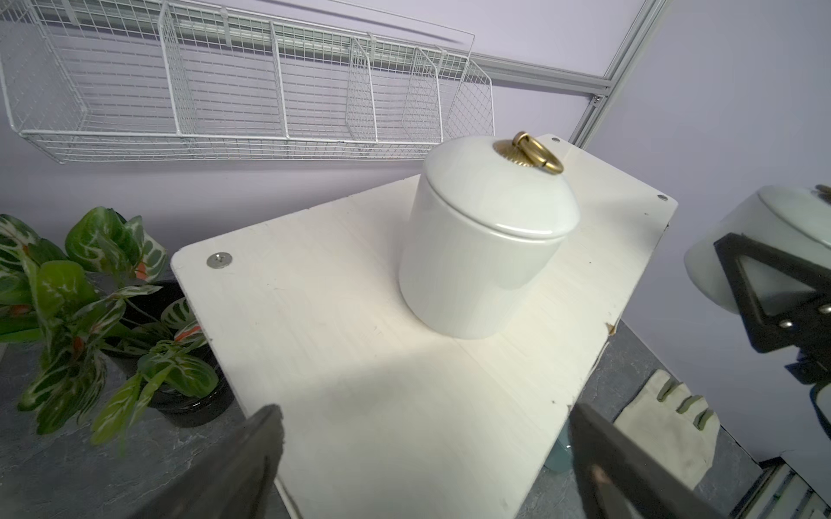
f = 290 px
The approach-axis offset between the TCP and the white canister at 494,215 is four centimetres.
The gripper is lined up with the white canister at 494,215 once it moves three centimetres to the right and five centimetres up.
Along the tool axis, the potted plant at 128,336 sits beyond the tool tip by seventeen centimetres.
